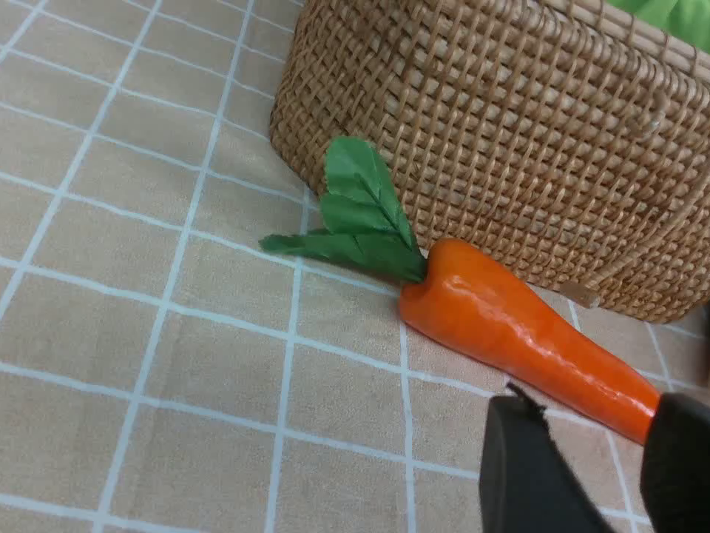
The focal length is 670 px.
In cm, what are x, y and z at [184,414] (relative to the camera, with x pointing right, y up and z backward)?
(-5.6, -4.9, -21.8)

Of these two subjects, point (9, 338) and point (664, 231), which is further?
point (664, 231)

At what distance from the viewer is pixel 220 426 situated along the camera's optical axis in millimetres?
221

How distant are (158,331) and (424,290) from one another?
100 mm

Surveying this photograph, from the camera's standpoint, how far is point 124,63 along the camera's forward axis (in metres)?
0.344

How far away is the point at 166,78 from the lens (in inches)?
13.78

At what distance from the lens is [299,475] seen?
220 millimetres

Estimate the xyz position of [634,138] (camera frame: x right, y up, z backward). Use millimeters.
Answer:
(108, 50, -263)

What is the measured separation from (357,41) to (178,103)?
0.118m

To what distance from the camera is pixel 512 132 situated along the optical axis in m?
0.262

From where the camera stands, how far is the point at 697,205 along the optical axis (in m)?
0.288

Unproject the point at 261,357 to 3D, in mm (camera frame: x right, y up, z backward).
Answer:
(-35, -34, -247)

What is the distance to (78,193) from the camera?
0.267 metres

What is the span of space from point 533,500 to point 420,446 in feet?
0.570

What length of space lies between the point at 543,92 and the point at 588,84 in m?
0.016

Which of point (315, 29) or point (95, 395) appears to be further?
point (315, 29)

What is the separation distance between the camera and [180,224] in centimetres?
27.9

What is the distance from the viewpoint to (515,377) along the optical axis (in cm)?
29.1

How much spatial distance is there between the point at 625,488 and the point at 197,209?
0.214 m

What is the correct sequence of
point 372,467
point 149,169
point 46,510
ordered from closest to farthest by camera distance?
point 46,510 < point 372,467 < point 149,169

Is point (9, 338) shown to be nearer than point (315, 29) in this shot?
Yes

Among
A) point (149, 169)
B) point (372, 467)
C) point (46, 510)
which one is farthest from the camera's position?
point (149, 169)
